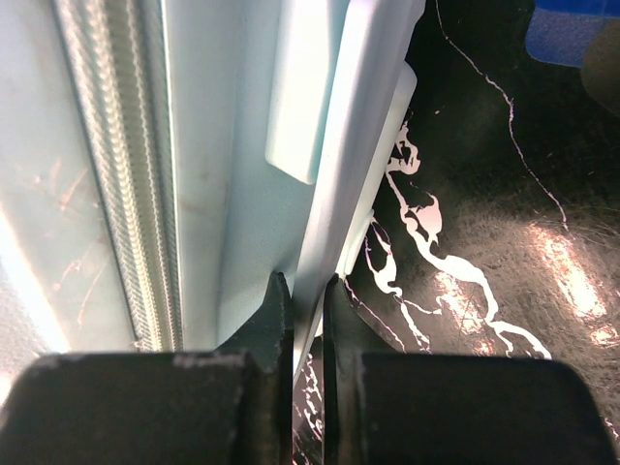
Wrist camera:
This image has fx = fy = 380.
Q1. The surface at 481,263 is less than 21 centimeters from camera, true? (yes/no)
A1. yes

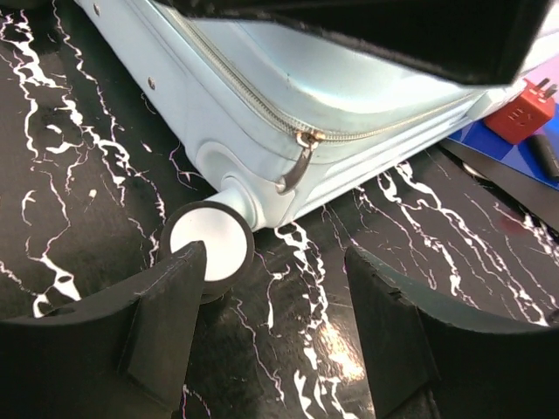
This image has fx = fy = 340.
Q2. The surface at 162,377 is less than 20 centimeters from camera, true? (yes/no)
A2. yes

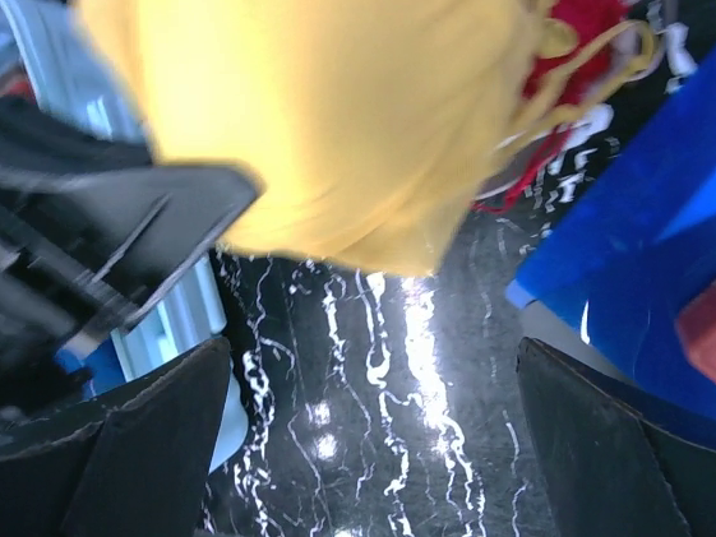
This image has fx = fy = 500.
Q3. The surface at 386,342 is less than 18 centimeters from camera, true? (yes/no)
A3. no

